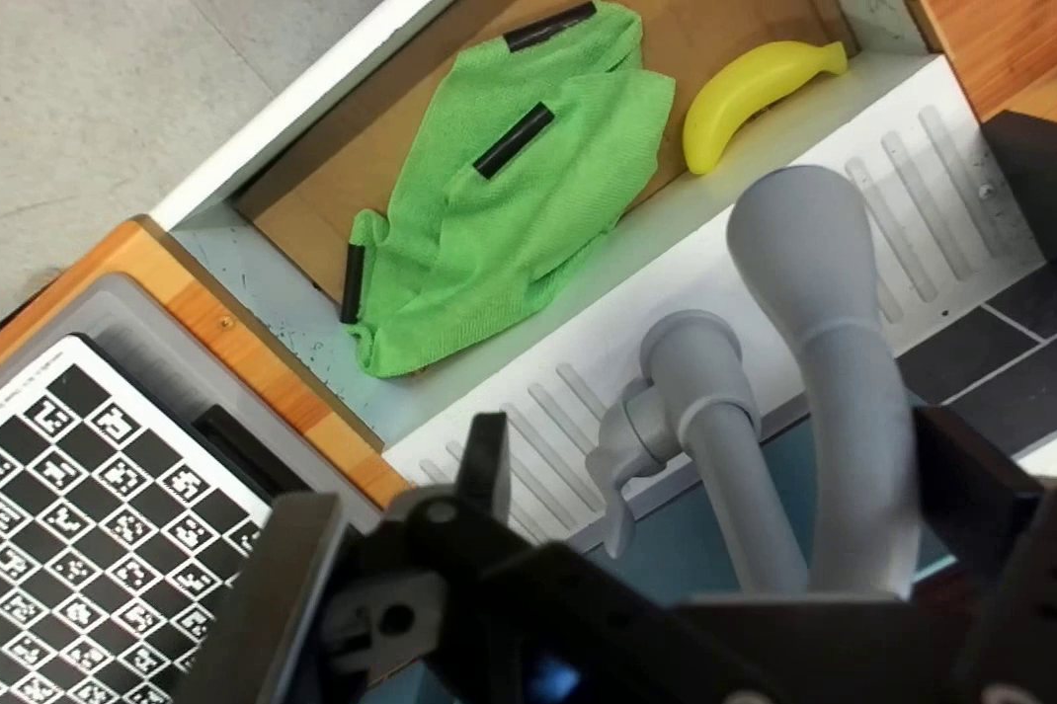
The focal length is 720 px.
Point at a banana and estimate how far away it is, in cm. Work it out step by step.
Pixel: (768, 72)
Edges: (683, 143), (815, 46)
Size in pixels = √((815 - 683)² + (143 - 46)²) = 164 px
Actual size ≈ 8.3 cm
Depth = focal length · actual size / size in pixels = 720 · 8.3 / 164 = 36.4 cm
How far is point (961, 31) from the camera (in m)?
0.304
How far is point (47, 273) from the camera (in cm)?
92.4
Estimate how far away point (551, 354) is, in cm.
36.4
